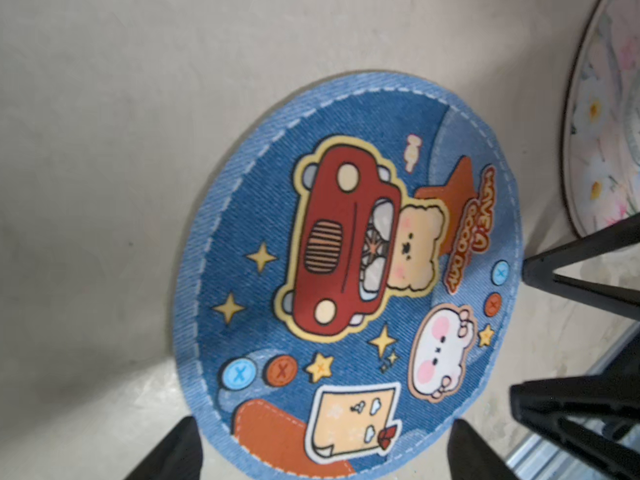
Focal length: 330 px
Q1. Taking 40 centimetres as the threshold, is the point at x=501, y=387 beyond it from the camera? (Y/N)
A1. N

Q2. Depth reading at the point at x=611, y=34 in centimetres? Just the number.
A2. 17.5

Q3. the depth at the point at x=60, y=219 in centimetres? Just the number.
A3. 9.9

